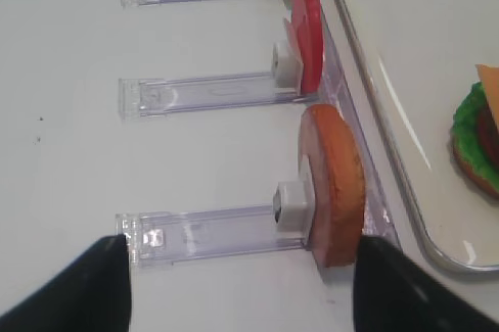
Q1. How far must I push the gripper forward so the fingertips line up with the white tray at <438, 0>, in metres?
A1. 0.385 metres

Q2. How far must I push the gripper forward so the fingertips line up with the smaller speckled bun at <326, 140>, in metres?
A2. 0.138 metres

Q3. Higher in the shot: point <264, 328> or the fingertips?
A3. the fingertips

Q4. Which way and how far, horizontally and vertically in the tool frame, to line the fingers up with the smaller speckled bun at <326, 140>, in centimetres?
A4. 4.6 centimetres to the right, then 2.5 centimetres down

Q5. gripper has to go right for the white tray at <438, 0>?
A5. yep

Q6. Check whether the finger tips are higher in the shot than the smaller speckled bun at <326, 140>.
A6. nope

